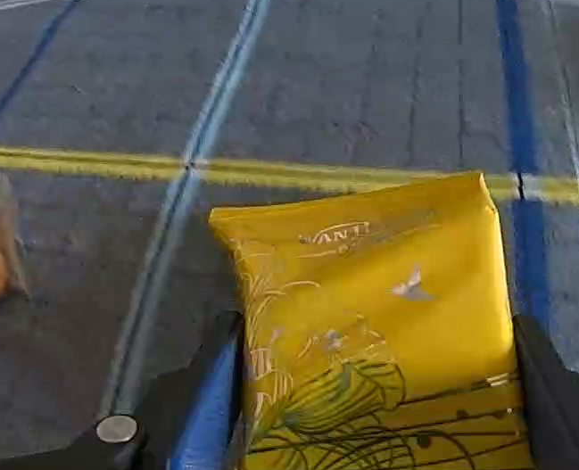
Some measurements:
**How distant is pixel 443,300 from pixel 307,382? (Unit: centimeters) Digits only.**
3.1

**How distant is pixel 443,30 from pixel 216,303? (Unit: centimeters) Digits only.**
13.5

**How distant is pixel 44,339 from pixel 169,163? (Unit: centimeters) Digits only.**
7.0

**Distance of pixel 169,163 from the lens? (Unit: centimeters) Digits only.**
17.8

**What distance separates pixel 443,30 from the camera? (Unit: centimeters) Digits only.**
19.7

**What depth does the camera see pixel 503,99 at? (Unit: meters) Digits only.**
0.172

